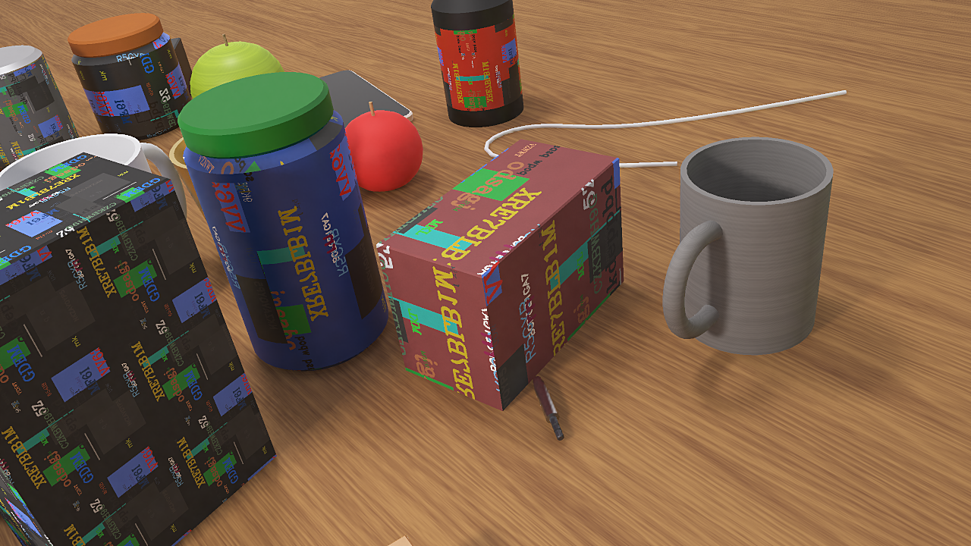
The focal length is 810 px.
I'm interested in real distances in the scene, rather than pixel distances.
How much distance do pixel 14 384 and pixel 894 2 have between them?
0.840 metres

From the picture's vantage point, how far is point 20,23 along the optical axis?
1210mm

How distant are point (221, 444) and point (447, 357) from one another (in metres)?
0.113

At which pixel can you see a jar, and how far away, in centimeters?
[130, 75], 72.5 centimeters

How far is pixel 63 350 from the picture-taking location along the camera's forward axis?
293 mm

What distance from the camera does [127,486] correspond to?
330 mm

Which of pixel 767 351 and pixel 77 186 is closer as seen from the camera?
pixel 77 186

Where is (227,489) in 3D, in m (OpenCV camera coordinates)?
(-0.119, 0.100, 0.375)

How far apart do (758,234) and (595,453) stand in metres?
0.125

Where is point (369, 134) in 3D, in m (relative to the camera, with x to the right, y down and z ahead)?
(-0.082, -0.098, 0.576)

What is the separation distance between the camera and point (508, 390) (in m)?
0.401

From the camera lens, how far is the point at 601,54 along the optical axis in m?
0.798

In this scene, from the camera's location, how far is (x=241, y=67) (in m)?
0.693

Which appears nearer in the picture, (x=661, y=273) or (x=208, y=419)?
(x=208, y=419)

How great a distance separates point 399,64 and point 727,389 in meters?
0.569

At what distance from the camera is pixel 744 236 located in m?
0.376

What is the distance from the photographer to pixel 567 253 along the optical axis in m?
0.415
